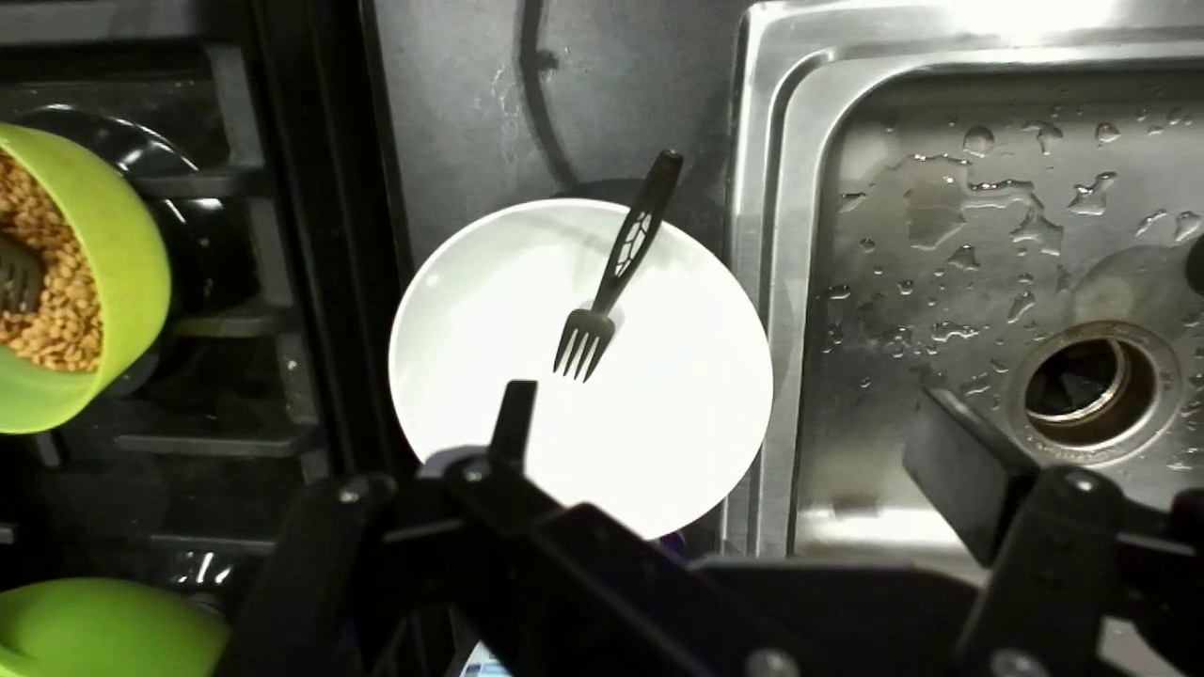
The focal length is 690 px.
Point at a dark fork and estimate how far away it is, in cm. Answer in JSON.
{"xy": [622, 258], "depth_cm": 30.2}
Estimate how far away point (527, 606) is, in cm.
9.6
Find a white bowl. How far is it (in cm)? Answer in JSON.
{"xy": [688, 376], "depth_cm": 35.0}
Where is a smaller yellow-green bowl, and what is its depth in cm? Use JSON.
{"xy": [132, 264], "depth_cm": 25.2}
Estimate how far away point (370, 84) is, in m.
0.350
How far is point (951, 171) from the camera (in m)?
0.456
